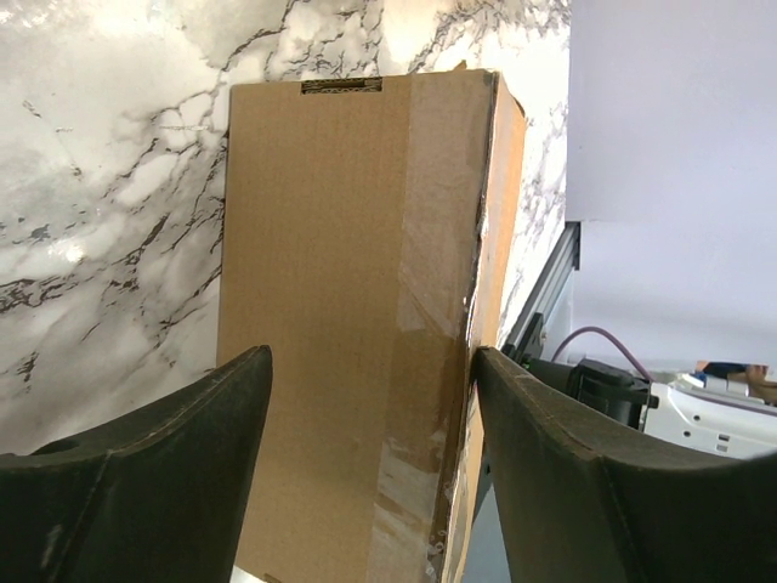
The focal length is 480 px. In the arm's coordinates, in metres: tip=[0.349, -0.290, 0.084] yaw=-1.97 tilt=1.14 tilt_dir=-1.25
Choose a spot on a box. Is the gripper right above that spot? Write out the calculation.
Box: at (373, 187)
Where the gripper would land: (371, 357)
Gap right in the image: about 0.004 m
Gap up in the image: about 0.052 m
Image right, in the arm's axes = (cos(yaw), sin(yaw)) = (cos(-1.97), sin(-1.97)) = (-0.389, -0.921)
Image up, in the arm's axes = (-sin(yaw), cos(yaw)) = (0.921, -0.389)
Move = gap right * image right + gap up * image up = 0.004 * (-0.389, -0.921) + 0.052 * (0.921, -0.389) = (0.046, -0.024) m
New position = tip + move = (0.349, -0.290) + (0.046, -0.024) = (0.395, -0.314) m
Distance to move = sqrt(0.046^2 + (-0.024)^2) = 0.052 m
Lined up (within 0.02 m)? 0.052 >= 0.02, so no
